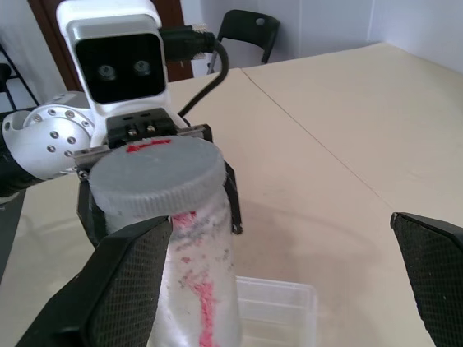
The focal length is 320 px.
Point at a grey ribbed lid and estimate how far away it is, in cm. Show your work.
Position in the image: (161, 176)
Edges: (92, 188), (224, 166)
Size in the image = √((224 - 92)² + (188 - 166)²) = 134 px
True size ≈ 4.8 cm
Depth = focal length · true size / size in the image = 320 · 4.8 / 134 = 11.5 cm
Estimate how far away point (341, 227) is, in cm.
34.8
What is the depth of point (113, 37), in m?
0.155
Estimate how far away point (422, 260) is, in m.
0.086
